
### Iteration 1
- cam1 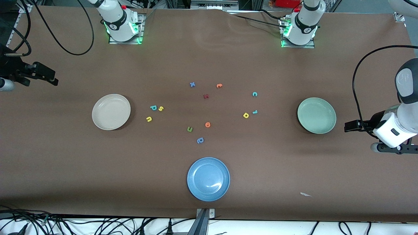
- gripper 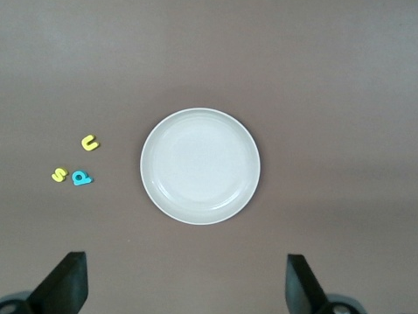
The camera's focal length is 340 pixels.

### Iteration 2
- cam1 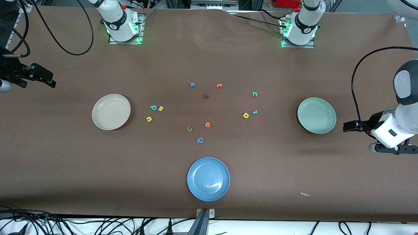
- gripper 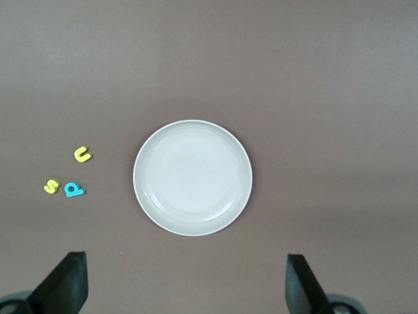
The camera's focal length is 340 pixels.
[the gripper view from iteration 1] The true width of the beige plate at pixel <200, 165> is 199 millimetres.
